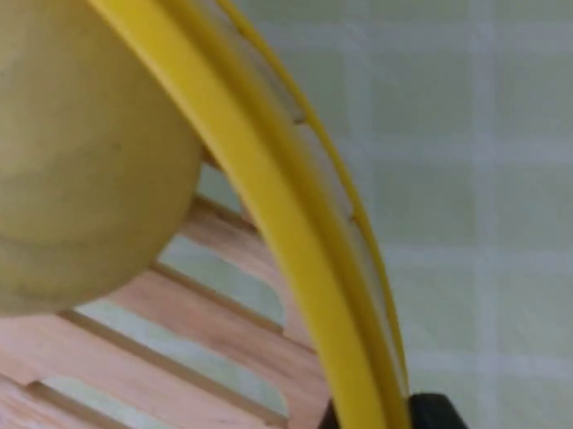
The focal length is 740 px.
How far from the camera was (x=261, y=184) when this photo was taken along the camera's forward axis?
0.08 metres

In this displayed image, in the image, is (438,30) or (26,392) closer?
(26,392)

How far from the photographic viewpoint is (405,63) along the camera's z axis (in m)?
0.27

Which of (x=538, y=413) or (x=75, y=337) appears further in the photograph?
(x=538, y=413)

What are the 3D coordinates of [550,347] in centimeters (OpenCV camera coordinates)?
(10.0, 5.0, 27.2)

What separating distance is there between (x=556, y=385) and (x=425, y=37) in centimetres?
14.0

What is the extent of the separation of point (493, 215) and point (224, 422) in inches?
6.69

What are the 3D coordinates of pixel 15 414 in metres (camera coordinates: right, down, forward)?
(-0.048, 0.036, 0.136)

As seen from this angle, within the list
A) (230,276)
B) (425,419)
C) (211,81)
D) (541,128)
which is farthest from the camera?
(230,276)

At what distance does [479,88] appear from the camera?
0.884ft

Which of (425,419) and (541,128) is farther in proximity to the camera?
(541,128)

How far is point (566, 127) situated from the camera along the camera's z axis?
264 millimetres

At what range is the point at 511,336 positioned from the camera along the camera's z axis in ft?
0.90

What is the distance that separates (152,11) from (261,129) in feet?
0.06

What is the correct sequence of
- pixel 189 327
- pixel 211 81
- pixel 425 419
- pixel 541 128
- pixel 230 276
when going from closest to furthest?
pixel 211 81, pixel 425 419, pixel 189 327, pixel 541 128, pixel 230 276

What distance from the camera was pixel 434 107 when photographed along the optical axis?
0.27 meters

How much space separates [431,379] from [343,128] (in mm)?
103

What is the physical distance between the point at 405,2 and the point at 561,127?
0.239ft

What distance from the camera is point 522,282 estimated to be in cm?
27.2

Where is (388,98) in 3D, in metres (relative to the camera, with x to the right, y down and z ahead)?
(0.038, -0.043, 0.277)

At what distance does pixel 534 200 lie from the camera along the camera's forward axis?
0.881 feet

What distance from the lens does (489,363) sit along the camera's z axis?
0.907 feet
